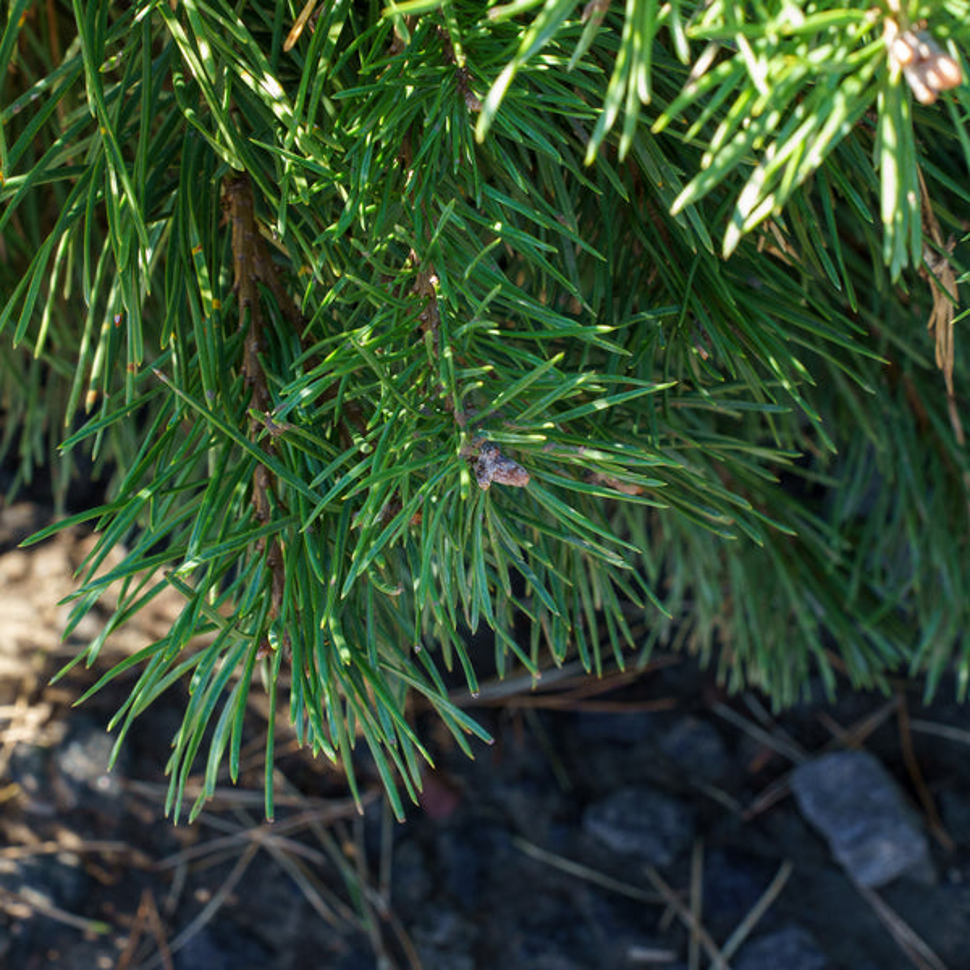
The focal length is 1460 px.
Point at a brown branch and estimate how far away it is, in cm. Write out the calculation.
Location: (251, 356)
Endpoints: (244, 175), (264, 650)
Size in pixels = sqrt((264 - 244)^2 + (650 - 175)^2) = 475 px
Real size ≈ 13.0 cm
Depth = focal length * real size / size in pixels = 1460 * 13.0 / 475 = 40.0 cm
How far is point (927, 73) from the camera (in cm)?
31.1
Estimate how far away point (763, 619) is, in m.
0.568
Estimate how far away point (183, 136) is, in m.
0.398
